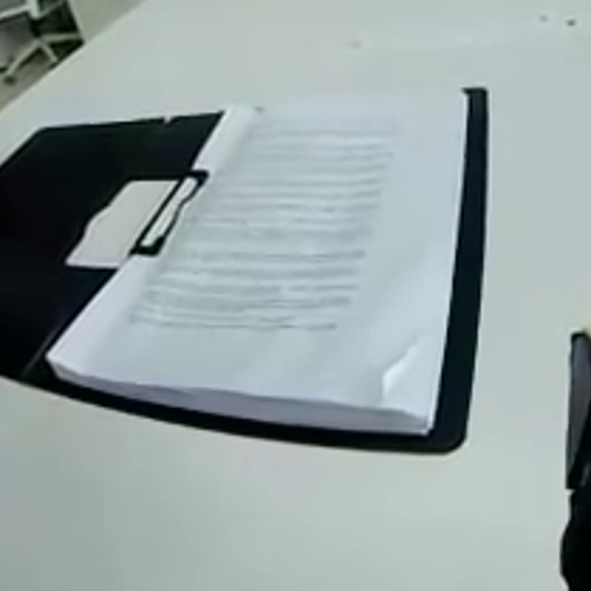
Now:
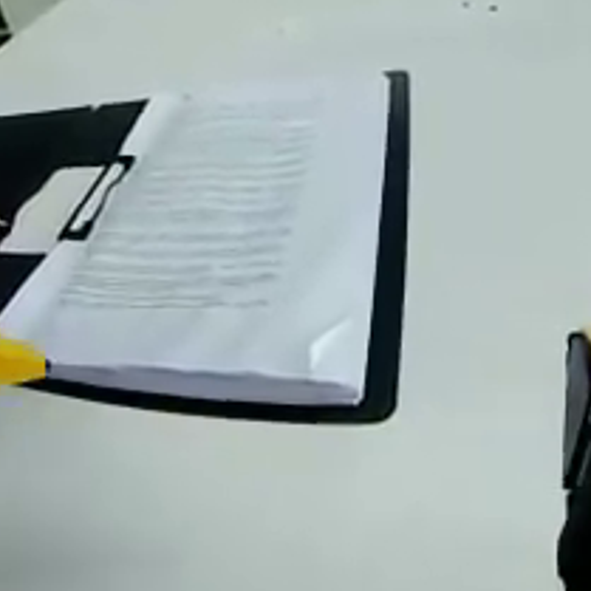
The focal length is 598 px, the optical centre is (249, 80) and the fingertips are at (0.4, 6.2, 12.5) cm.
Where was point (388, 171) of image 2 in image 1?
[466, 192]
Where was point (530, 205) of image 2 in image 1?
out of view
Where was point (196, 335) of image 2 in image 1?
[267, 358]
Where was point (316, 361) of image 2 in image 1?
[388, 389]
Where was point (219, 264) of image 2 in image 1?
[291, 285]
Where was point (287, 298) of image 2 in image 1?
[358, 322]
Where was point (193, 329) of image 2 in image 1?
[264, 352]
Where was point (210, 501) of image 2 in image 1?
[272, 526]
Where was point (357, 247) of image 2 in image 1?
[432, 271]
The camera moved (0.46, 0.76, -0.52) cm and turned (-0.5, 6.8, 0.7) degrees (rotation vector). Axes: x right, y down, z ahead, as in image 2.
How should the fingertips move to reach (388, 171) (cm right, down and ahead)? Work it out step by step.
Match in image 1: (466, 192)
Lens distortion: too large to triangulate
Depth ≈ 37.9 cm
Right of the camera ≈ 9.0 cm
Down from the camera ≈ 5.9 cm
Offset = (right, down, depth) - fingertips = (9.0, 5.9, 37.9) - (0.4, 6.2, 12.5) = (8.6, -0.3, 25.4) cm
Between the fingers? no
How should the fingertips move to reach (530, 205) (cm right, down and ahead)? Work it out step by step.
Match in image 1: out of view, so can't triangulate
Depth ≈ 31.7 cm
Right of the camera ≈ 16.4 cm
Down from the camera ≈ 7.3 cm
Offset = (right, down, depth) - fingertips = (16.4, 7.3, 31.7) - (0.4, 6.2, 12.5) = (16.0, 1.1, 19.2) cm
Between the fingers? no
